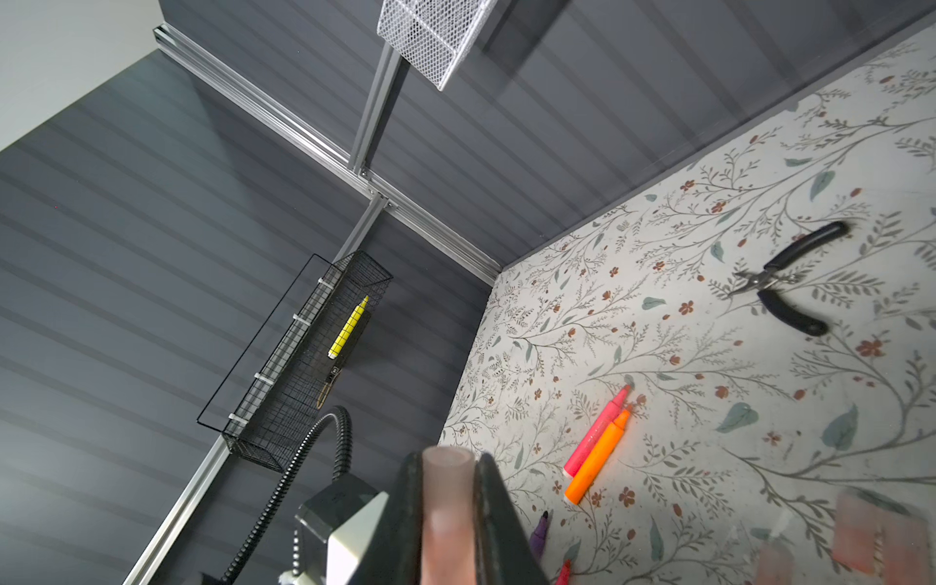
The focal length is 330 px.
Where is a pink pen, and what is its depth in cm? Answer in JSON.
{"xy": [597, 430], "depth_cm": 37.3}
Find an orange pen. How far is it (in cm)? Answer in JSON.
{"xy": [597, 461], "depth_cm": 35.8}
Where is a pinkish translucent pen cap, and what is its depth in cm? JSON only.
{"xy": [449, 506], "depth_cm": 7.1}
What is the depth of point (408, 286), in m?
0.841
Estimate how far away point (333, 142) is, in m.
0.814
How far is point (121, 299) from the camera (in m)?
0.583
